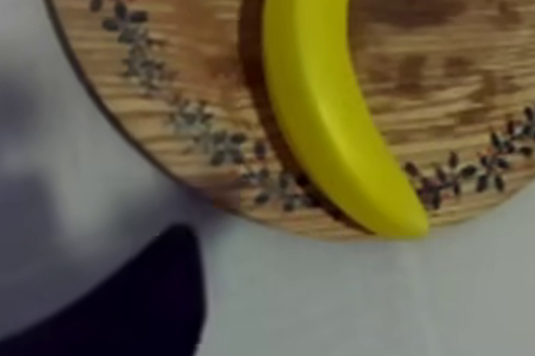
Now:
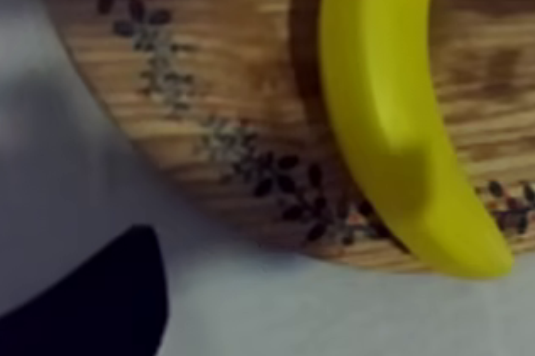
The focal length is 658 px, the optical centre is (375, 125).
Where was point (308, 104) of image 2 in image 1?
[254, 91]
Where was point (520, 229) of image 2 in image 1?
[435, 205]
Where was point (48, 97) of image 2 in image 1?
[44, 81]
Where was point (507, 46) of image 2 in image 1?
[414, 53]
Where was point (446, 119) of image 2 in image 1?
[370, 110]
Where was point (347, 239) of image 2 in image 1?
[288, 206]
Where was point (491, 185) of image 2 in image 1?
[407, 166]
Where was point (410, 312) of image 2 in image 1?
[344, 282]
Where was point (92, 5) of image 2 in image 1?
[86, 4]
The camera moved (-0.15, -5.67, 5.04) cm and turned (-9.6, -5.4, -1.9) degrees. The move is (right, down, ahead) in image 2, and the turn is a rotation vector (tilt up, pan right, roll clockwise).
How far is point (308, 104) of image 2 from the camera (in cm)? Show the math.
In image 1: (254, 91)
Lens distortion: small
Corrected for the turn = (254, 91) rotated by (9.6, 5.4, 1.9) degrees = (318, -24)
Parallax in y = -24 − 104 = -128 px
Pixels from centre = -24 − 125 = -149 px
Depth = (focal length × move down − pixels from centre × move ahead) / parallax = (658 × (-5.67) − (-149) × 5.04) / (-128) = (-3730.86 − (-750.96)) / (-128) = -2979.9 / (-128) = 23.3 cm
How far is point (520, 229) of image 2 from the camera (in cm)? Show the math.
In image 1: (435, 205)
Lens distortion: small
Corrected for the turn = (435, 205) rotated by (9.6, 5.4, 1.9) degrees = (497, 98)
Parallax in y = 98 − 229 = -131 px
Pixels from centre = 98 − 125 = -27 px
Depth = (focal length × move down − pixels from centre × move ahead) / parallax = (658 × (-5.67) − (-27) × 5.04) / (-131) = (-3730.86 − (-136.08)) / (-131) = -3594.78 / (-131) = 27.4 cm
